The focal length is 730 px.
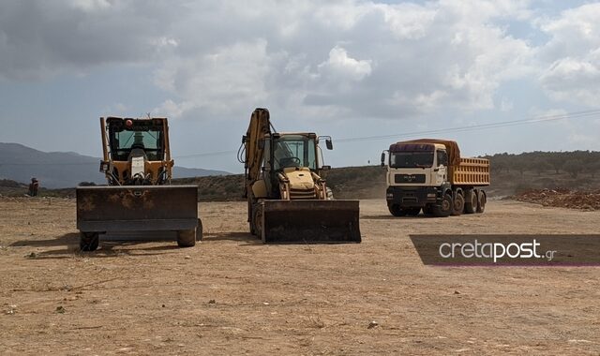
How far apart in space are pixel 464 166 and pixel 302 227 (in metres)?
15.8

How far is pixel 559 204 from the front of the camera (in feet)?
127

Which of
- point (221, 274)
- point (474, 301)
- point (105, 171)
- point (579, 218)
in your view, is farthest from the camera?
point (579, 218)

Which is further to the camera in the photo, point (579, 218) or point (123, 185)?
point (579, 218)

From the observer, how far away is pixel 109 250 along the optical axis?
1580 centimetres

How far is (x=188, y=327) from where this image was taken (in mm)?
7875

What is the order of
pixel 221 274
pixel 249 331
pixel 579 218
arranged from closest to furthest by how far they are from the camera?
pixel 249 331
pixel 221 274
pixel 579 218

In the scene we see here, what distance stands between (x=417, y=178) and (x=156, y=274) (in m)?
18.0

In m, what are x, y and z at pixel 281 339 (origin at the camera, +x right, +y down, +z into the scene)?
(-0.19, 1.64, 7.35)

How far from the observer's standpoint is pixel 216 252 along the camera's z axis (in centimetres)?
1548

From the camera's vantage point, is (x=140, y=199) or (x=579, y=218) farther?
(x=579, y=218)

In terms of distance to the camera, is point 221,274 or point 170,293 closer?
point 170,293

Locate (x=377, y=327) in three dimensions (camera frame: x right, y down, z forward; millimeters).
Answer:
(845, 1634, 7934)

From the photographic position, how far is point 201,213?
34031 mm

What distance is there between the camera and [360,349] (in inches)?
272

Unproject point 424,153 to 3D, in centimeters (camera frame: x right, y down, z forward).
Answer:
(487, -97, 2844)

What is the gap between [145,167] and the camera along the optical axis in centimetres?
1773

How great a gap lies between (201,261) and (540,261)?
6508 millimetres

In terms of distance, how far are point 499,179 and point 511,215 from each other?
42717 millimetres

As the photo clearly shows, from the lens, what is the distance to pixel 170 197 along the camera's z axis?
15.3 meters

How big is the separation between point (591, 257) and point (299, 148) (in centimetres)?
785

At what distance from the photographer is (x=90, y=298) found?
9750 millimetres

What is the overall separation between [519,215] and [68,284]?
903 inches
